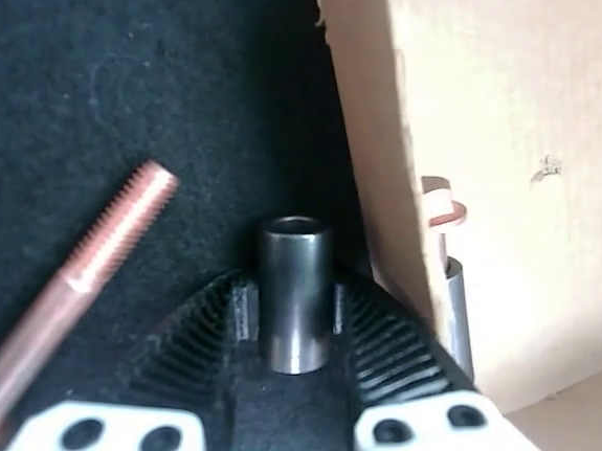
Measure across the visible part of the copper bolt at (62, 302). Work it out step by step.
Physical span ≈ 1.1 cm
Edge pixels: (43, 288), (80, 315)
Apparent span = sqrt((80 - 43)^2 + (315 - 288)^2) = 46 px
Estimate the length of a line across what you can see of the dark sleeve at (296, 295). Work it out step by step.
Physical span ≈ 1.8 cm
Edge pixels: (260, 296), (333, 294)
Apparent span = sqrt((333 - 260)^2 + (296 - 294)^2) = 73 px
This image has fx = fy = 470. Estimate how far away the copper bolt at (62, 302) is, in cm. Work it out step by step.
Depth = focal length * physical span / apparent span = 470 * 1.1 / 46 = 11.2 cm
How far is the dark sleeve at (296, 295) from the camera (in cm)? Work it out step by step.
Depth = focal length * physical span / apparent span = 470 * 1.8 / 73 = 11.6 cm
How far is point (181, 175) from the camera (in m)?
0.121
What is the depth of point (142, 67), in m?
0.112
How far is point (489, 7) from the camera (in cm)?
13.3
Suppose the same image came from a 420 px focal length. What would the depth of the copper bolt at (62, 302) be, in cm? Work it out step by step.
Depth = focal length * physical span / apparent span = 420 * 1.1 / 46 = 10.0 cm
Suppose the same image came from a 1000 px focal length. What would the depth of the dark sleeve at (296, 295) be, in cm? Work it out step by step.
Depth = focal length * physical span / apparent span = 1000 * 1.8 / 73 = 24.7 cm
